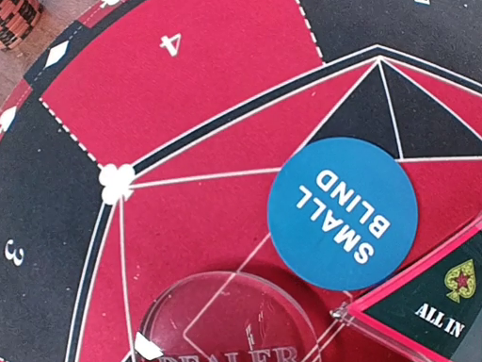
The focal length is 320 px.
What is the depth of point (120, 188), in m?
0.11
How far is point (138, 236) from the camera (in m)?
0.11
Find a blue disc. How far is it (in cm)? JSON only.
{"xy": [344, 205], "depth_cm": 9.9}
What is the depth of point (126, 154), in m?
0.11
